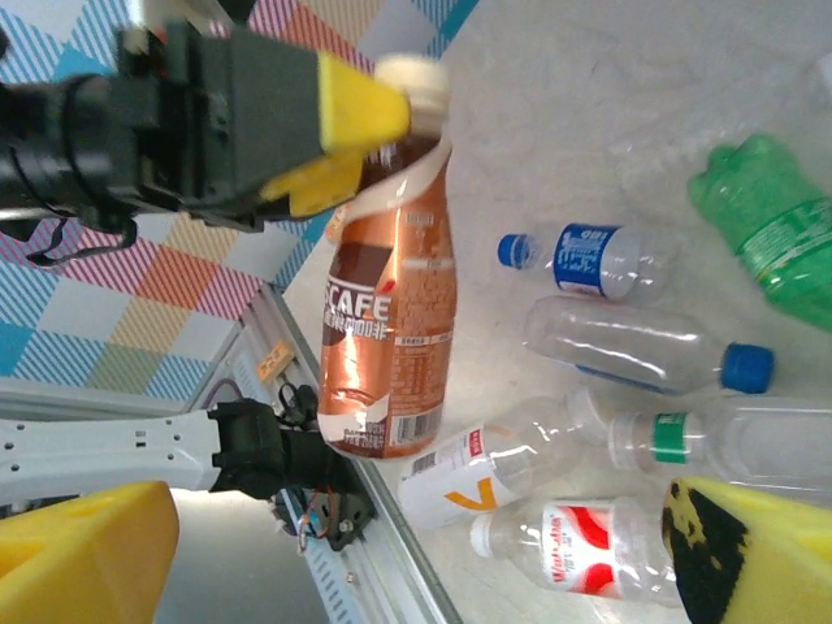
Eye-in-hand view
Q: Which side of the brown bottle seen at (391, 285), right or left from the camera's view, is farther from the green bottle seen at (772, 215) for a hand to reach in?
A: left
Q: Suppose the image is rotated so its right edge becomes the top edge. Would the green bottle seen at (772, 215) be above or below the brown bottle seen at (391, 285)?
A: above
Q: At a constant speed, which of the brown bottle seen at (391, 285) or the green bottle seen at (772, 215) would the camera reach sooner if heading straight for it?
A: the brown bottle
